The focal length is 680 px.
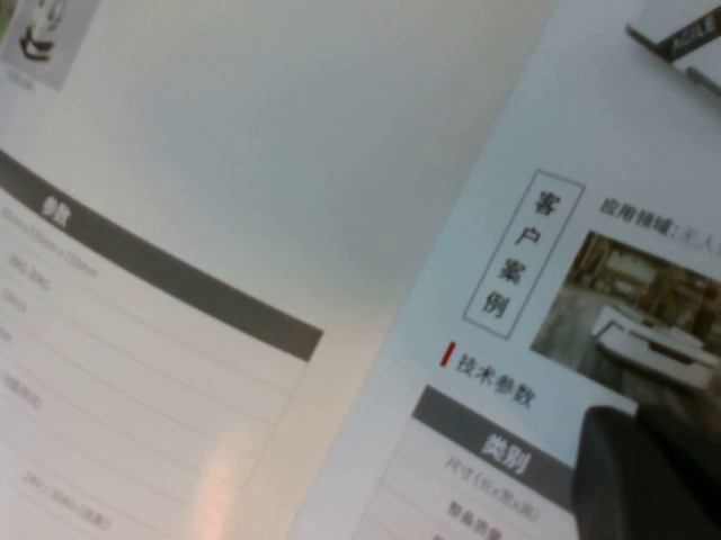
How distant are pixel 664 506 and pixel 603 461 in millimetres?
16

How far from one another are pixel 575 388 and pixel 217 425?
78 millimetres

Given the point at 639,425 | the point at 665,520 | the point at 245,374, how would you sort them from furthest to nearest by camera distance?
the point at 245,374, the point at 639,425, the point at 665,520

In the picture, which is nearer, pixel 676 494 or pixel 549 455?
pixel 676 494

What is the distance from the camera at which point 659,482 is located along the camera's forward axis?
3.63 inches

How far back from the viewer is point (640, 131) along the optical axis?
0.139 meters

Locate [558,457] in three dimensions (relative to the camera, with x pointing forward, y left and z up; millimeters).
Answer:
(135, -39, -34)

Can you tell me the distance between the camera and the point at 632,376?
132mm

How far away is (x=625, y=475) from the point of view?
0.309 ft

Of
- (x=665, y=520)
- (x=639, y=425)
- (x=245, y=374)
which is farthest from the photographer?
(x=245, y=374)

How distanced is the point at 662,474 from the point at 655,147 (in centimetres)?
7.1

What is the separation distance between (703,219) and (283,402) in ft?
0.310

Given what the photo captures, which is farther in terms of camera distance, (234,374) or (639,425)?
(234,374)

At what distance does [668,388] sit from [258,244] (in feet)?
0.295

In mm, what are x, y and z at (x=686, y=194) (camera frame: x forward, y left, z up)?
(133, -63, 18)

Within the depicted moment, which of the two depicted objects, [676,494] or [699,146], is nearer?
[676,494]

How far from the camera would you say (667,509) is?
86 mm

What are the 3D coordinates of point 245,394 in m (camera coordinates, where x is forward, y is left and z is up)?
(0.155, 0.026, -0.025)

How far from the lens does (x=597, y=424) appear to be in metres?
0.111

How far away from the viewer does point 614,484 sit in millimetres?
95

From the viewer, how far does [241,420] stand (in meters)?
0.155

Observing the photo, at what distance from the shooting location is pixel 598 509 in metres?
0.105

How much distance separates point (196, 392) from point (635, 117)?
0.111m
